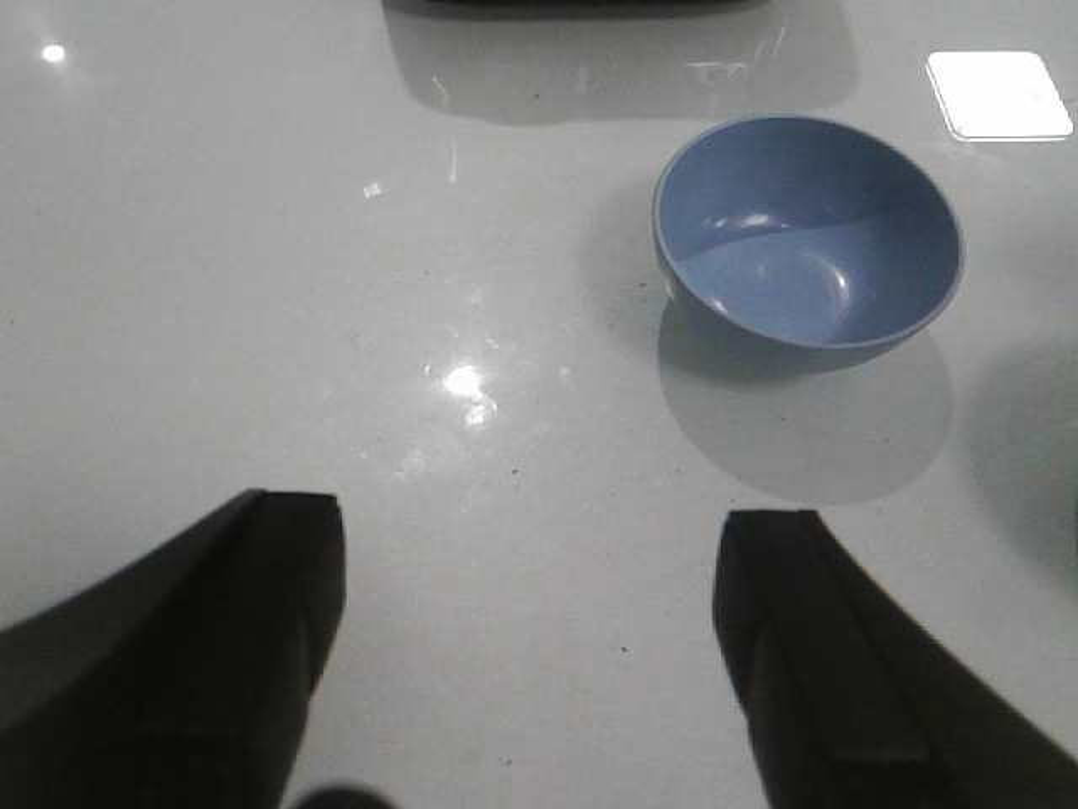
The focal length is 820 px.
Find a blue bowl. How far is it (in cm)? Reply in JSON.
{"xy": [805, 240], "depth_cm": 42.2}
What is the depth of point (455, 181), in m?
0.453
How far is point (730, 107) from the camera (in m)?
0.488
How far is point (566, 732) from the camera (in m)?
0.306
